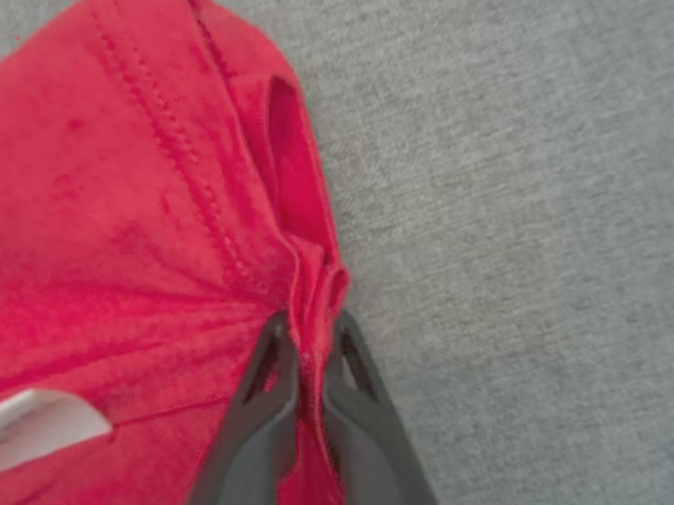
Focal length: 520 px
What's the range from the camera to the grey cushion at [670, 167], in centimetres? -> ~10.8 centimetres
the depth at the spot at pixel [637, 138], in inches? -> ~4.3 inches
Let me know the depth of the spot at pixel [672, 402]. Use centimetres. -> ~10.4 centimetres
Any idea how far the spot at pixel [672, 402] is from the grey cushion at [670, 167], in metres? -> ~0.046 metres
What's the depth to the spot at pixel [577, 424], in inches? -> ~4.1 inches
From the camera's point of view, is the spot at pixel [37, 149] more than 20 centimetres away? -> no
